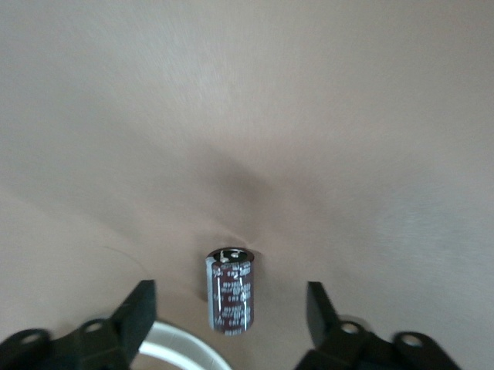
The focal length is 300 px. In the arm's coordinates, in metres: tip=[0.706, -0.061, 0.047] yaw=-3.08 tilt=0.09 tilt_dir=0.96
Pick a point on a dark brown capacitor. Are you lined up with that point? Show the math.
Dark brown capacitor: pixel (228, 265)
Spot straight below the gripper: (233, 286)
Error right in the picture ≈ -0.003 m
Error up in the picture ≈ 0.012 m
Picture right, in the arm's axes = (cos(yaw), sin(yaw)) = (cos(-3.08), sin(-3.08)) = (-0.998, -0.062)
Picture up, in the arm's axes = (-sin(yaw), cos(yaw)) = (0.062, -0.998)
Move = error right × picture right + error up × picture up = -0.003 × (-0.998, -0.062) + 0.012 × (0.062, -0.998) = (0.004, -0.012) m
Target = tip + move = (0.706, -0.061) + (0.004, -0.012) = (0.710, -0.073) m
Distance to move = √(0.004² + (-0.012)²) = 0.013 m
Lined up (within 0.02 m)? 0.013 < 0.02, so yes
